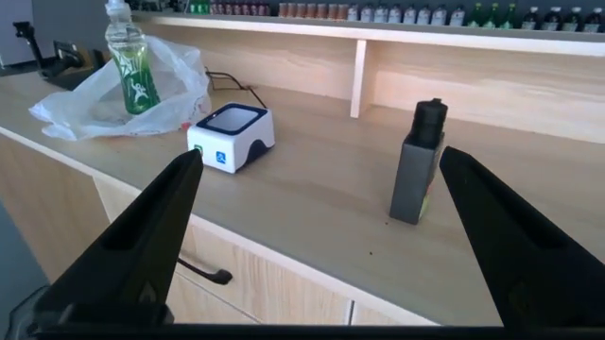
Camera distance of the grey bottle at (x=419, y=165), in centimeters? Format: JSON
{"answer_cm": 32.7}
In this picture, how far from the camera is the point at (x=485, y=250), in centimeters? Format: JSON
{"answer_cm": 9.3}
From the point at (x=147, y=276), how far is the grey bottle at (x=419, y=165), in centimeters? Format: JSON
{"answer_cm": 30.0}
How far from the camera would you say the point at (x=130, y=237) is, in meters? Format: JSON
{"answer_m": 0.081}
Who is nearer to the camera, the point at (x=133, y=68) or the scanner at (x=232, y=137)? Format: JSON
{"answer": "scanner at (x=232, y=137)"}
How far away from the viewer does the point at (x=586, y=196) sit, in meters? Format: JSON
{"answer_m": 0.418}
